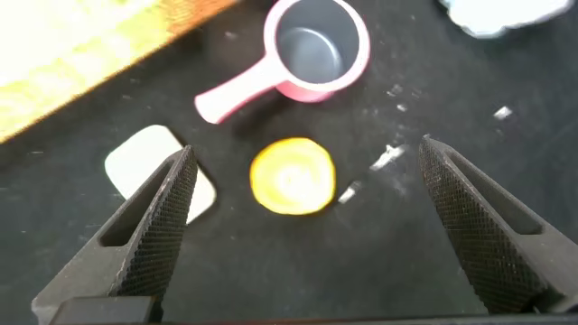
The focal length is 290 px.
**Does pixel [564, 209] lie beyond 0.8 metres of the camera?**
no

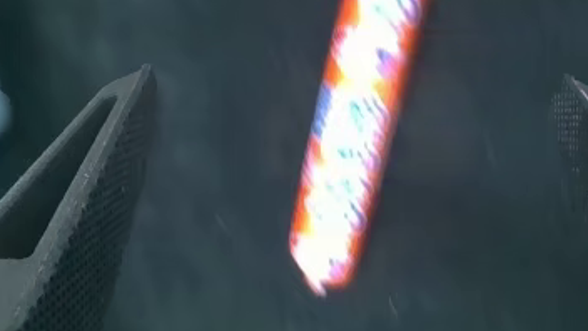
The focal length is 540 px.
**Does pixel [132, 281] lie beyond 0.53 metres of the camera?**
no

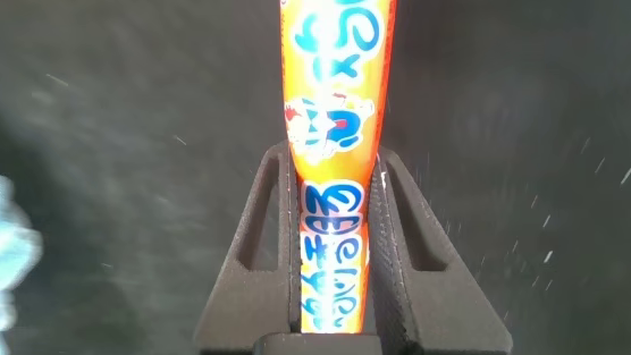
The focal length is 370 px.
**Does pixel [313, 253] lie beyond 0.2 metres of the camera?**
no

